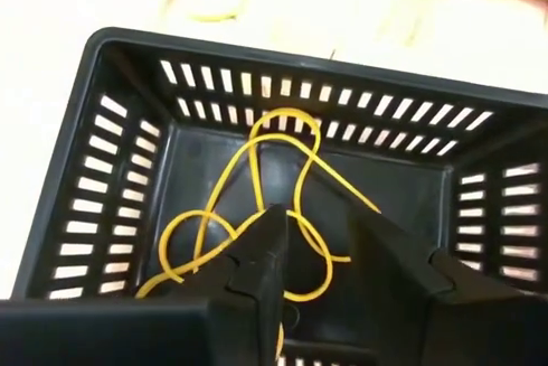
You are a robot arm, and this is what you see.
The camera is separated from the black slotted basket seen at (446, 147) by 6 in.
Compared with the jaws, the black slotted basket is off to the right.
